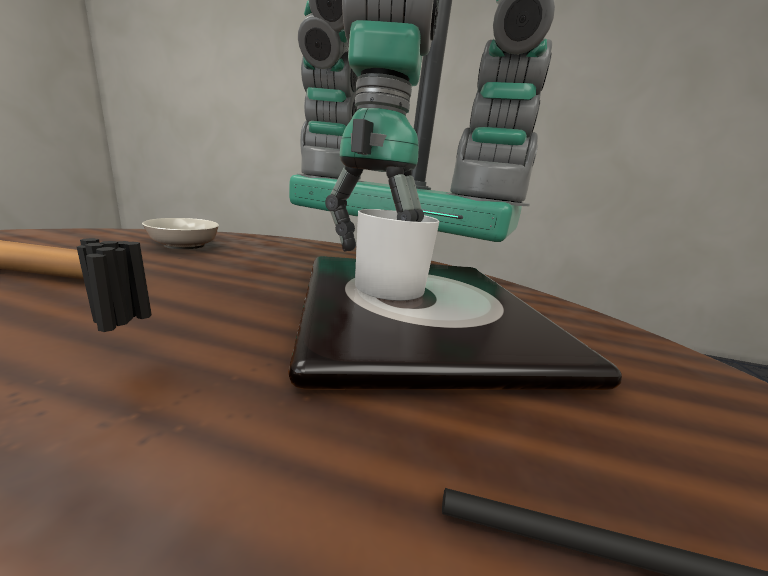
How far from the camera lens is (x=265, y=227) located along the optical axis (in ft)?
8.127

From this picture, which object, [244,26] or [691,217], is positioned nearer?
[691,217]

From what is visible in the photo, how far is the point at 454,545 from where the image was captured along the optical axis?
153mm

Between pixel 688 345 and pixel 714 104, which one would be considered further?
pixel 688 345

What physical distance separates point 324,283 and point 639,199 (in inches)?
91.18

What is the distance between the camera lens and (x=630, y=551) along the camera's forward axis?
15.0 cm

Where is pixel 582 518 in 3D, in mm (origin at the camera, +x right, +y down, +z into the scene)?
(109, 127, 174)

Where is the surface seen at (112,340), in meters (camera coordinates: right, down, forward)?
(-0.242, 0.047, 0.281)

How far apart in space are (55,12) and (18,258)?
9.814 feet

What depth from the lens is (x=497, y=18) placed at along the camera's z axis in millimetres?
531

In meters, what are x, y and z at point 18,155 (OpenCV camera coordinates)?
(-2.329, -0.844, 2.011)

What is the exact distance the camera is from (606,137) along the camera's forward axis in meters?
1.877

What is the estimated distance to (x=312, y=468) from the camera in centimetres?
18.4

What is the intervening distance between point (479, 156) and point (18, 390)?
709 mm

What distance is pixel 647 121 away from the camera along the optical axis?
181.7cm

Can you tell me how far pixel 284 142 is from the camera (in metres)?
2.248

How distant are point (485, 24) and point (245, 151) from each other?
1.759 m

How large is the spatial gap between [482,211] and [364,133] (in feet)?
1.245

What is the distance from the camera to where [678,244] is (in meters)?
1.975

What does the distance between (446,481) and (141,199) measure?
10.780 feet

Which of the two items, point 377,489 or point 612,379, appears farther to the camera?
point 612,379

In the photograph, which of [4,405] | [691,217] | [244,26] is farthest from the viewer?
[244,26]

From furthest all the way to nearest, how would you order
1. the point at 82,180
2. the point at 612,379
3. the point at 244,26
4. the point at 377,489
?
the point at 82,180 → the point at 244,26 → the point at 612,379 → the point at 377,489
